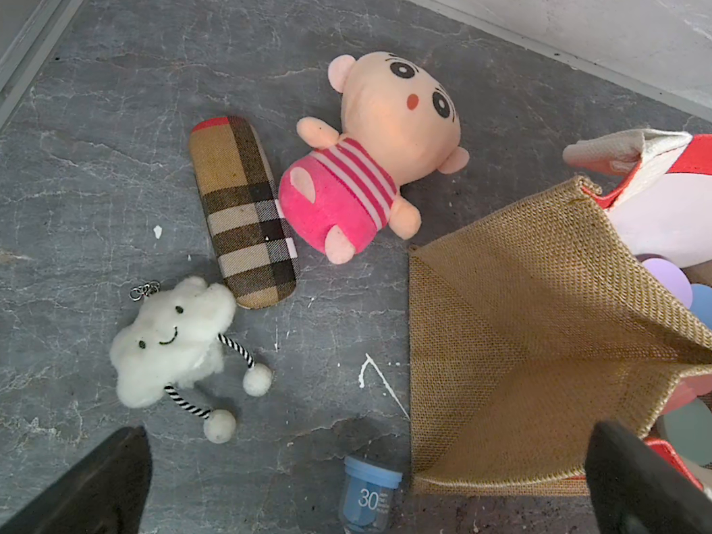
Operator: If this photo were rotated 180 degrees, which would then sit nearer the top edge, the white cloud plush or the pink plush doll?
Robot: the white cloud plush
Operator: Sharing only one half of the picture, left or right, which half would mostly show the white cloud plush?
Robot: left
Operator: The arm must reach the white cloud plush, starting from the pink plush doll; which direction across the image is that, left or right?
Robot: left
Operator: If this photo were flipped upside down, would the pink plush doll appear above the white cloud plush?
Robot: no
